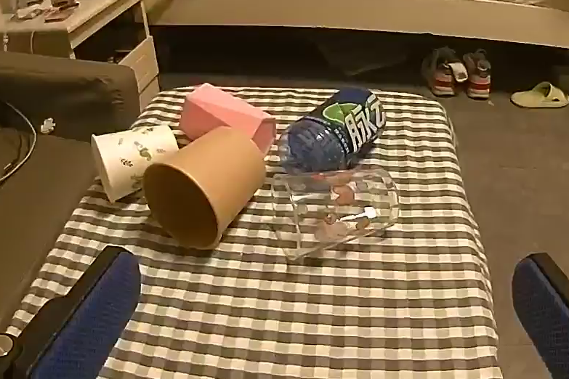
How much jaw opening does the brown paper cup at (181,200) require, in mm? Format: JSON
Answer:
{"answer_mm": 75}
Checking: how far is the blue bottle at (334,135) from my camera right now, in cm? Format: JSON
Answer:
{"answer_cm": 42.7}
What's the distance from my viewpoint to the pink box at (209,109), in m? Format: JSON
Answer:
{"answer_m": 0.469}
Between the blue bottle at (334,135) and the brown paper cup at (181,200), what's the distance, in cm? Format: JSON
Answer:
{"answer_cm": 15.6}
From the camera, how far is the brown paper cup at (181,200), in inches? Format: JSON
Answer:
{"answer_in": 15.3}
